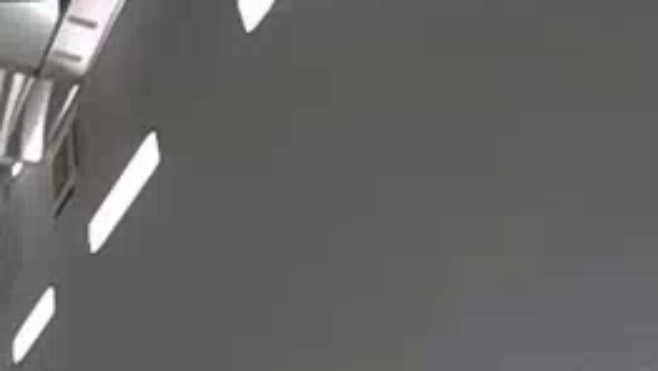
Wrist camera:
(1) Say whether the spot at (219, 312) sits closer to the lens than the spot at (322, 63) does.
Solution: no
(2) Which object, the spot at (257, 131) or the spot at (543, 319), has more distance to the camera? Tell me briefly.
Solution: The spot at (257, 131) sits farther back.
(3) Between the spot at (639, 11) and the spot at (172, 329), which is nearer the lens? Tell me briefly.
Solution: The spot at (639, 11) is the nearer one.
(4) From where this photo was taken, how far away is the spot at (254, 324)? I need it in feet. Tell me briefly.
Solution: About 8.5 ft from the camera.
